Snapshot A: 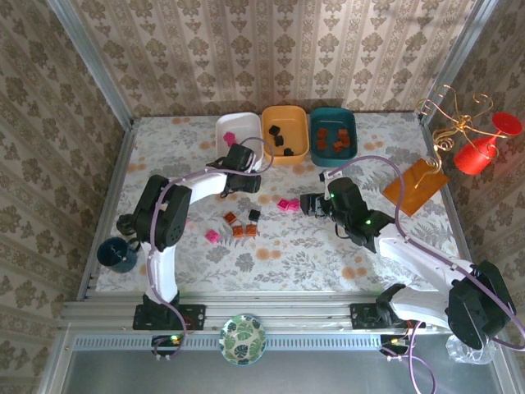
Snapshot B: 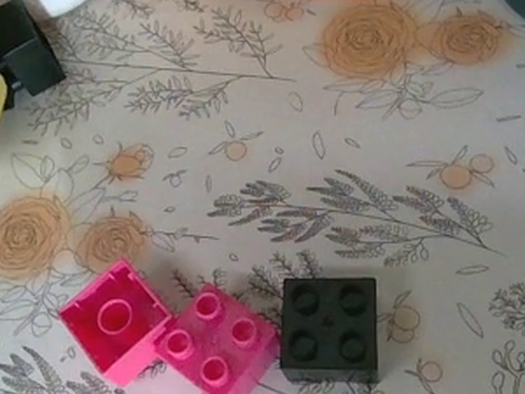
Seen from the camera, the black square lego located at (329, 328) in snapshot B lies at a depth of 22.9 cm.
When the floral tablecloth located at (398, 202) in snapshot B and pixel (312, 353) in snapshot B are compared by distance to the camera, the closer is pixel (312, 353) in snapshot B.
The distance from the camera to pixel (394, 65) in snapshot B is 29.6 cm.
